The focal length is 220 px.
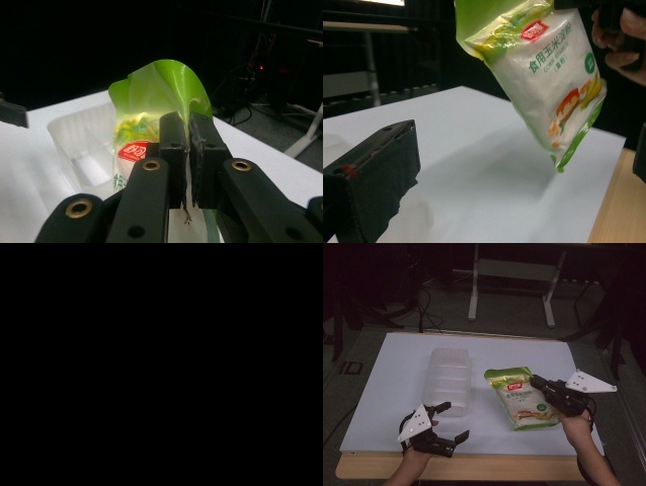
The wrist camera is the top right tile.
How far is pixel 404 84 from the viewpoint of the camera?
2.12m

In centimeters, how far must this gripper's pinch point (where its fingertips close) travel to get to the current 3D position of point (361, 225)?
7.6

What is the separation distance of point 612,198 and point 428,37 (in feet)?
6.85

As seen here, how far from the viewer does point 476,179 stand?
0.32 meters

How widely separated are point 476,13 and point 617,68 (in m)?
0.20

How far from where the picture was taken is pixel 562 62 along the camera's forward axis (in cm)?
23.0

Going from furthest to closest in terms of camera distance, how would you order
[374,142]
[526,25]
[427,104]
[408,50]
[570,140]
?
[408,50], [427,104], [570,140], [526,25], [374,142]

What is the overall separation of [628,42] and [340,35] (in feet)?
6.06

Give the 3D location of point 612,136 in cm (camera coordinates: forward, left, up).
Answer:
(48.2, -29.7, -3.4)

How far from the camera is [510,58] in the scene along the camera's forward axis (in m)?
0.19

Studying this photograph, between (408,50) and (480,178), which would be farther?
(408,50)

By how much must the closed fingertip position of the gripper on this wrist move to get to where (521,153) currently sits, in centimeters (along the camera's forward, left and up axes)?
(28.4, -4.7, -5.1)

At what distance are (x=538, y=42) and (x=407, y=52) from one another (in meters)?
2.02

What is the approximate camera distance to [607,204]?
1.027 feet

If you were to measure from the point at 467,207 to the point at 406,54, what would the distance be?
6.500 ft

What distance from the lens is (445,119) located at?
0.51 m

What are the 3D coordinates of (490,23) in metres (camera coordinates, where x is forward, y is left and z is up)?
(0.199, -0.006, 0.089)

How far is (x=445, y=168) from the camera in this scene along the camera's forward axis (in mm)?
344

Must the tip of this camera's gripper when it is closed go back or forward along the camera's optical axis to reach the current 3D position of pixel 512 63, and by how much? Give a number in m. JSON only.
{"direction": "forward", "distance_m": 0.082}

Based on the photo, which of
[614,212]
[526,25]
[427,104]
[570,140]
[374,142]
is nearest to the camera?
[374,142]

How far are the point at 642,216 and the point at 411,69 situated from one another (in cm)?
209.9

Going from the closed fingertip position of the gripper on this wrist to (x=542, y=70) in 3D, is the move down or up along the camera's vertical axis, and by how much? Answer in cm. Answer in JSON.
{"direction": "up", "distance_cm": 5.8}

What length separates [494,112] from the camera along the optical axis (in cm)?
56.5

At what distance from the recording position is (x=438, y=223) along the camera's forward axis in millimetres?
252

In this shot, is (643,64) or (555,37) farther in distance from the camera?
(643,64)

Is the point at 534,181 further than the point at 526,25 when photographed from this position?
Yes

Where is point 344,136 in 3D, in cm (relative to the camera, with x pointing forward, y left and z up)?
(41.1, 24.6, -2.6)
